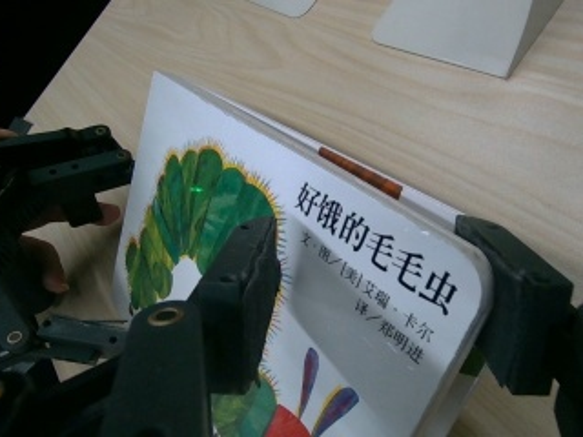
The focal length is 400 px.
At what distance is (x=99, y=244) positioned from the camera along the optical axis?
0.288 m

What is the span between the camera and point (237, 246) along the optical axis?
0.088 m

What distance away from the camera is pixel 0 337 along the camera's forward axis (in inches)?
6.78

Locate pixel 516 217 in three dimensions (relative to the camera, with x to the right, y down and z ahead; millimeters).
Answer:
(86, 0, 144)

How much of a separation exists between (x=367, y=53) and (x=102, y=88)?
26.5 cm

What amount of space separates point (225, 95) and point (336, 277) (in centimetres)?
20.6

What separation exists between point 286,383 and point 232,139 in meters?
0.092

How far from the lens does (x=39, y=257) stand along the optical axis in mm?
233

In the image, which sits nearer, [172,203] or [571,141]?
[571,141]

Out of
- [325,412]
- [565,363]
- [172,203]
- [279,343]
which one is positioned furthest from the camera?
[172,203]

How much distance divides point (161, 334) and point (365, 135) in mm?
155

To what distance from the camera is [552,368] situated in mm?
68

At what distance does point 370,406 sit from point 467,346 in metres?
0.027

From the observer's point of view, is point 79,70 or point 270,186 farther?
point 79,70

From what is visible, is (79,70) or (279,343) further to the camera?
(79,70)

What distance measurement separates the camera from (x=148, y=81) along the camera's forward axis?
33.2 cm

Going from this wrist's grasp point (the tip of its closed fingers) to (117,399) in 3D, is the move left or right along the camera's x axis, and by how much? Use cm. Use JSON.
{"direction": "left", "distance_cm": 4.1}

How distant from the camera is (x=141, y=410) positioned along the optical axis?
5.0 centimetres

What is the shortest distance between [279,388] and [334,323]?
1.40 inches

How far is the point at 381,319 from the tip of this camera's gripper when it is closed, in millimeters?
29

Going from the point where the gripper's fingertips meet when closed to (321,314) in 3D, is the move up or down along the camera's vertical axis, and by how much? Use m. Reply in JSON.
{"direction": "down", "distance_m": 0.018}

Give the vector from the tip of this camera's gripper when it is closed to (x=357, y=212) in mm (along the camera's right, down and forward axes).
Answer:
(-4, -8, -19)

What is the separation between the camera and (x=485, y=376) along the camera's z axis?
0.132m

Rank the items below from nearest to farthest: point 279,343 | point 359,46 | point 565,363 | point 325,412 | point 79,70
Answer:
point 565,363, point 325,412, point 279,343, point 359,46, point 79,70

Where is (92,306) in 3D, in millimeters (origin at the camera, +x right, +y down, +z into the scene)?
(-128, 57, 268)

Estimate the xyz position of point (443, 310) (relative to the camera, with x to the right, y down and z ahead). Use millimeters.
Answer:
(30, 18, 76)

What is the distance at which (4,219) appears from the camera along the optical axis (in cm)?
20.4
